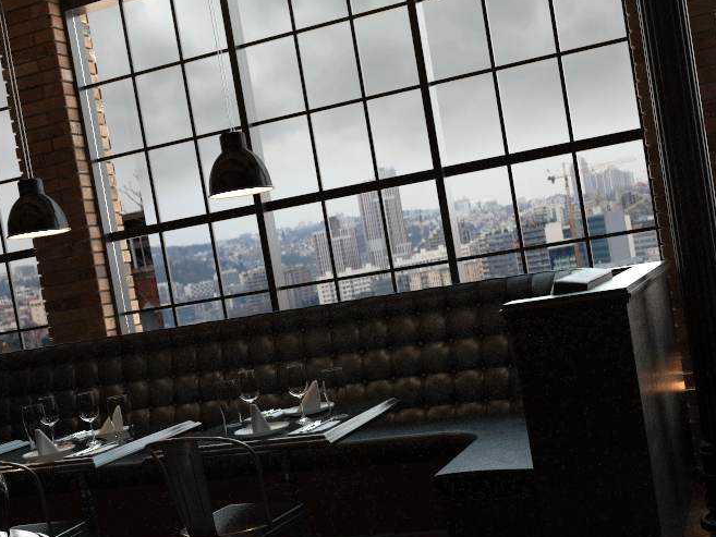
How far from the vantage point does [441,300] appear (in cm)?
534

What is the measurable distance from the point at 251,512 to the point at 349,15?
333 cm

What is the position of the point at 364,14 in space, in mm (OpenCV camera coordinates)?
(43, -1554, 6001)

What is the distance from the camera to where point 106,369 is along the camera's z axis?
6168 millimetres

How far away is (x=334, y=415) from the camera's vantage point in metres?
4.11

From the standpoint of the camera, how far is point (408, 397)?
17.5ft

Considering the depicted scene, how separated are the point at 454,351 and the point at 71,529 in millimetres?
2168

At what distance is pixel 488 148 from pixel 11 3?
11.3 feet

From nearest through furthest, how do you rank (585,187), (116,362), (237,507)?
(237,507), (585,187), (116,362)

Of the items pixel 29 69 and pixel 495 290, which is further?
pixel 29 69

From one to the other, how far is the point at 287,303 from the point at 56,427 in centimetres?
168

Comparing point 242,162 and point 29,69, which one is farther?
point 29,69

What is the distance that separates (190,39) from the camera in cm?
648

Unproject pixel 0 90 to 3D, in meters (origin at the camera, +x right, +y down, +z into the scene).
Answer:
(-2.55, -1.26, 7.08)

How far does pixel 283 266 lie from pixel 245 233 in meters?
0.35

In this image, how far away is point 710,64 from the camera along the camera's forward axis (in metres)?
5.09

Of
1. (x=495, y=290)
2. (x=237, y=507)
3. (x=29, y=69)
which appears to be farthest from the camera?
(x=29, y=69)

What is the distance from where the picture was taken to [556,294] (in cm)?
363

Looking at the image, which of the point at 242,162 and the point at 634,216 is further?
the point at 634,216

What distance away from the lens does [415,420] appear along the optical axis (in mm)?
5268

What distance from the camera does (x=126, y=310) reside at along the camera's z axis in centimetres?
680

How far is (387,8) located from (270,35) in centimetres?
81

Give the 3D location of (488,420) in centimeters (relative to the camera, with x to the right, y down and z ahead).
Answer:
(66, 77, 482)
